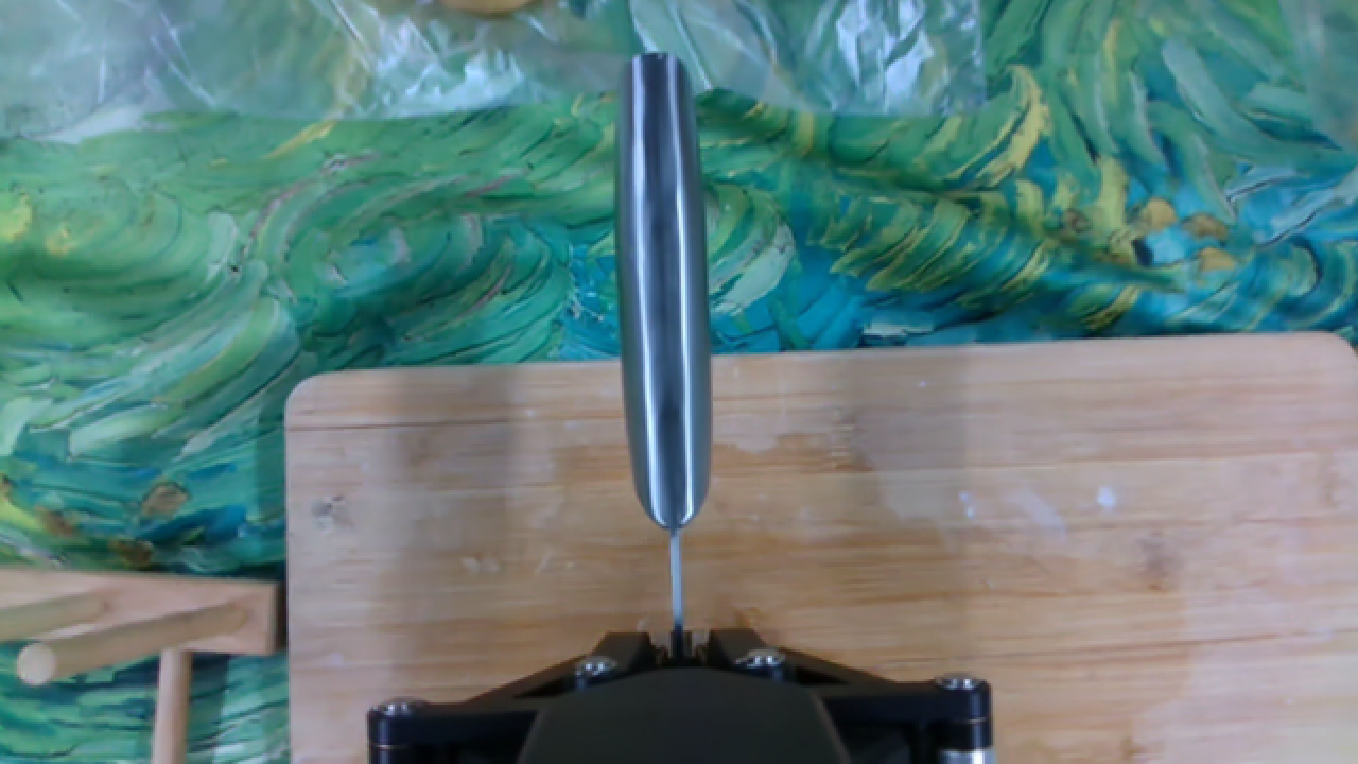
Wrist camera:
How much is the width of the handle at 663,230? Measure in m.

Around 0.020m, I'd say.

I want to know how far the wooden cutting board at 1045,516 is from the handle at 663,230. Measure in m.

That's roughly 0.157m.

How far off is the wooden cutting board at 1045,516 from whoever took this picture? Measure in m.

The wooden cutting board at 1045,516 sits about 0.238m away.

